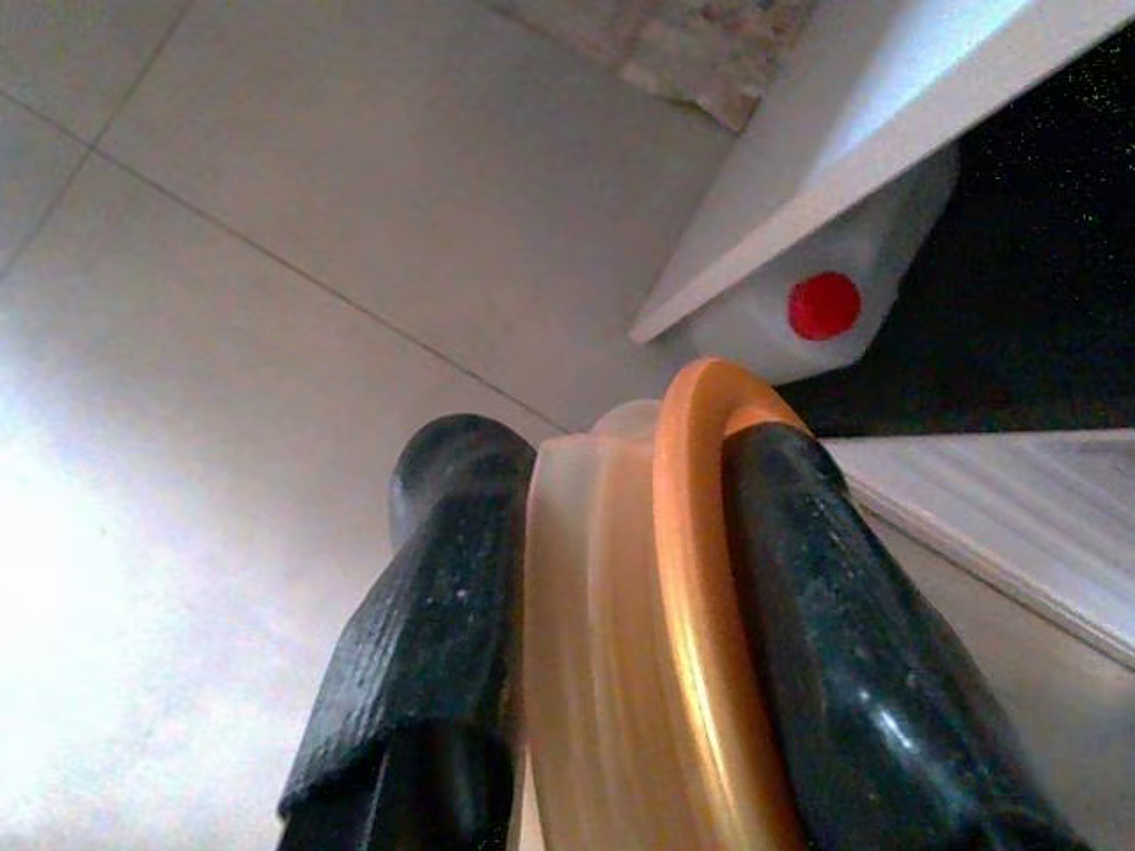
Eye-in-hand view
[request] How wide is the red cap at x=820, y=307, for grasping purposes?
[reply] roughly 46 millimetres
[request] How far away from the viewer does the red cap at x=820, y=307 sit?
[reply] roughly 465 millimetres
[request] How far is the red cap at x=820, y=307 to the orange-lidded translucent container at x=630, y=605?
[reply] roughly 429 millimetres
